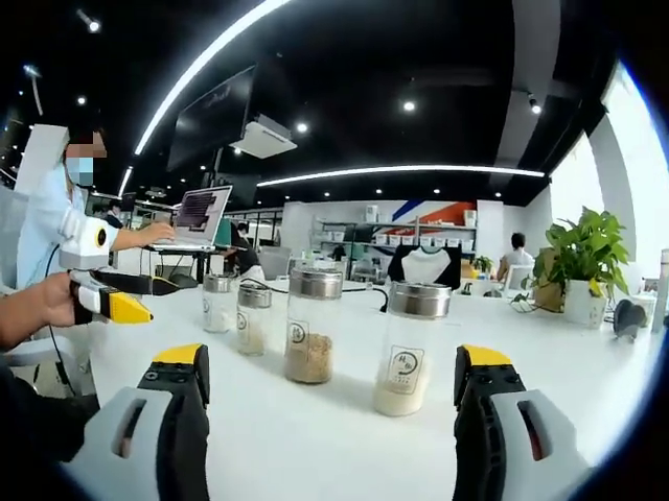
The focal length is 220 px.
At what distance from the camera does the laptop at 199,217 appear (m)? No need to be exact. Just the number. 0.76
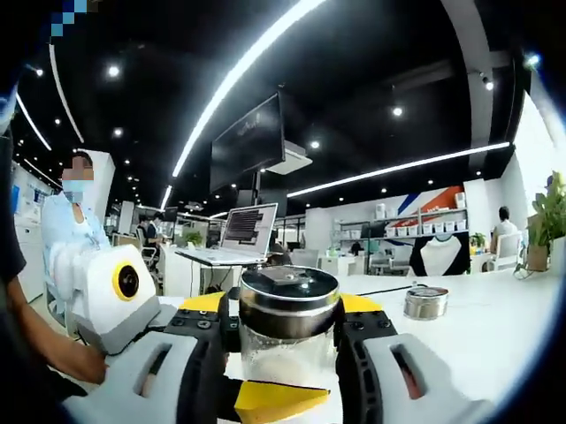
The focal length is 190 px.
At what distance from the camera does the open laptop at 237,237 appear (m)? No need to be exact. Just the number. 0.87
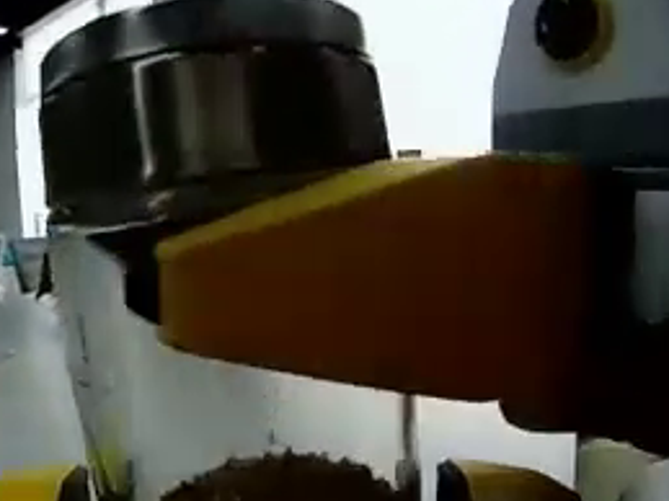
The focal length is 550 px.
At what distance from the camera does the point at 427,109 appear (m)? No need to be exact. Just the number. 2.37
